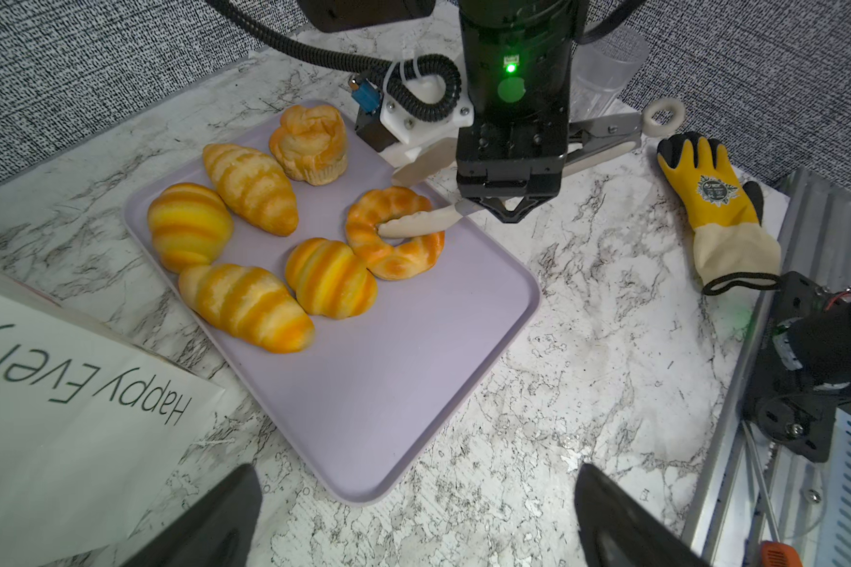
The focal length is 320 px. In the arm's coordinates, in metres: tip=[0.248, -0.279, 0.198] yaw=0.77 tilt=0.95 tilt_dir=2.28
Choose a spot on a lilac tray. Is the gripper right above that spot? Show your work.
Lilac tray: at (363, 392)
Spot straight below the gripper: (390, 480)
Offset right in the picture ≈ -0.025 m
Offset up in the picture ≈ 0.065 m
Picture right, in the arm's axes = (cos(yaw), sin(yaw)) = (cos(0.77), sin(0.77)) = (0.718, 0.696)
Picture up, in the arm's axes = (-sin(yaw), cos(yaw)) = (-0.696, 0.718)
Move = offset right × picture right + offset up × picture up = -0.025 × (0.718, 0.696) + 0.065 × (-0.696, 0.718) = (-0.063, 0.029) m
Goal = tip + move = (0.248, -0.279) + (-0.063, 0.029) = (0.185, -0.250) m
Distance to move = √((-0.063)² + 0.029²) = 0.069 m
Lined up (within 0.02 m)? 0.069 ≥ 0.02, so no
